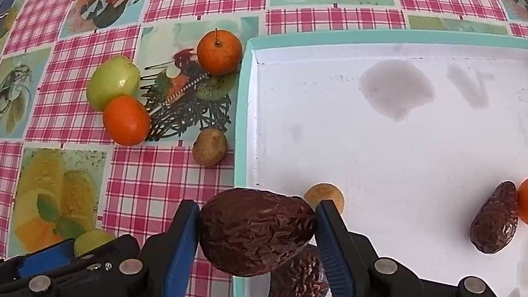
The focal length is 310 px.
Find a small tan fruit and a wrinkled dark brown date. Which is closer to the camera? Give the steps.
Small tan fruit: at (209, 151), depth ≈ 20.9 cm
Wrinkled dark brown date: at (251, 231), depth ≈ 10.5 cm
Compare the depths: 10.5 < 20.9
Closer to the camera: wrinkled dark brown date
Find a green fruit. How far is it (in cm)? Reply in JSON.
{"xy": [116, 78], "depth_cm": 23.0}
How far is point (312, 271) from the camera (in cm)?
15.7
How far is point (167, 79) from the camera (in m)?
0.262
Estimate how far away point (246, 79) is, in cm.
21.6
